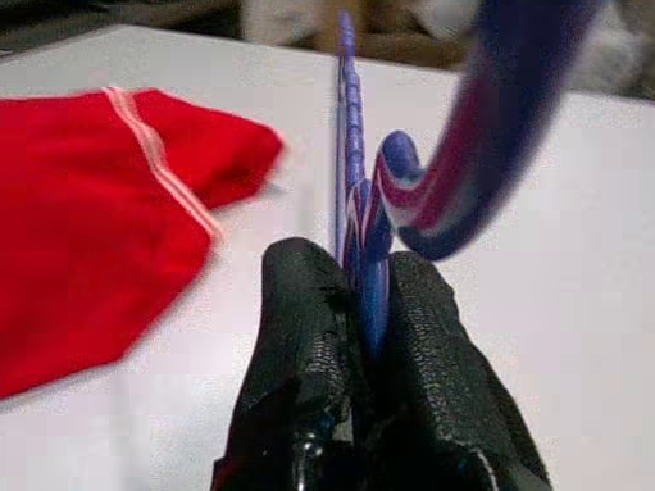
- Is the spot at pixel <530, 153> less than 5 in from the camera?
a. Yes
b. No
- a
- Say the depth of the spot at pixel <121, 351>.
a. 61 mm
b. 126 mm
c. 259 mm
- c
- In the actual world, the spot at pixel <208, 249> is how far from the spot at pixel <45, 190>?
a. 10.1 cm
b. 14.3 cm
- a
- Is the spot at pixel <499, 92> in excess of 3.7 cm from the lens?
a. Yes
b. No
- a
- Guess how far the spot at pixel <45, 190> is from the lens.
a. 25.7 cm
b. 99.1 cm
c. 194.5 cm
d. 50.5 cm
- a
